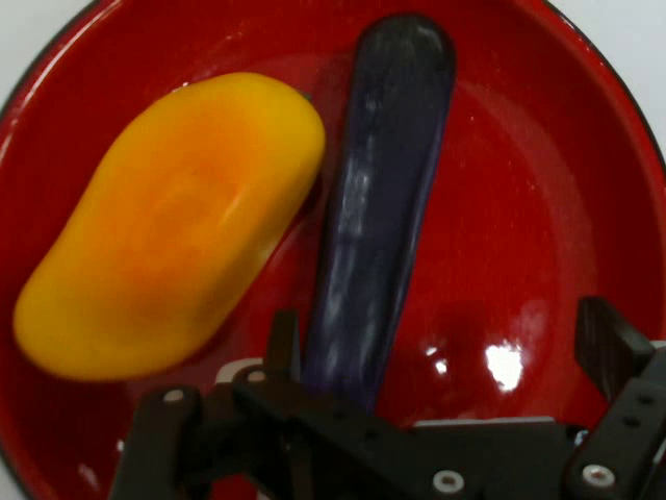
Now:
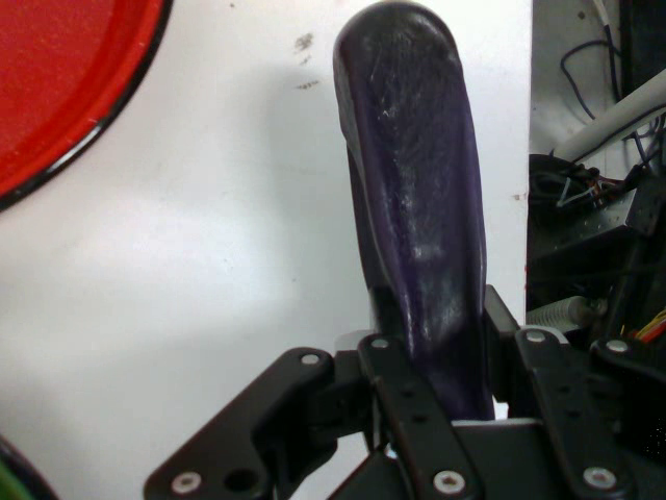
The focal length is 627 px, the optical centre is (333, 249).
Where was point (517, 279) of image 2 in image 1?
out of view
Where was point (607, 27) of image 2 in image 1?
out of view
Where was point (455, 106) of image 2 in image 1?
moved
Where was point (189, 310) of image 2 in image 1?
out of view
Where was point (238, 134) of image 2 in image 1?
out of view
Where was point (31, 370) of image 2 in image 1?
out of view
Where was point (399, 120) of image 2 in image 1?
moved
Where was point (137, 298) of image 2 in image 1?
out of view
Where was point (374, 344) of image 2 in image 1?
on the gripper
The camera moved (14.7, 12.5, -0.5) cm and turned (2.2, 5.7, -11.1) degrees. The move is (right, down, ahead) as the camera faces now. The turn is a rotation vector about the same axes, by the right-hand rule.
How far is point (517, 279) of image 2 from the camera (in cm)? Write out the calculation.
Same point in image 1: out of view, so can't triangulate
Depth by eye ~ 25.9 cm
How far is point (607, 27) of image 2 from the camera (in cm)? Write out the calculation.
Same point in image 1: out of view, so can't triangulate
Depth by eye ~ 118.0 cm
